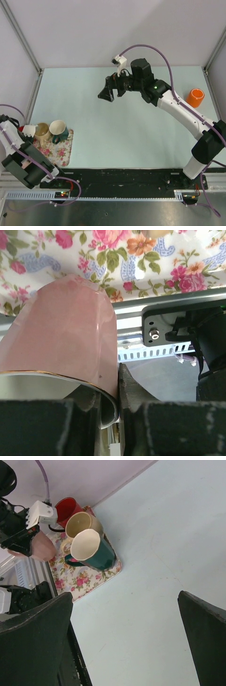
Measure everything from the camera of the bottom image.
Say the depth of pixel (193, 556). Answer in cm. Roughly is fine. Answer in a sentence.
The distance from the camera to pixel (193, 556) is 43 cm.
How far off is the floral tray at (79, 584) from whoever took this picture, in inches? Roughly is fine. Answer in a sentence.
In camera coordinates, the floral tray at (79, 584) has a depth of 22 in.
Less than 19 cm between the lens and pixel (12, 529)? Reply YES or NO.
NO
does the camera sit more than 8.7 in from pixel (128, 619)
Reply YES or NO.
YES
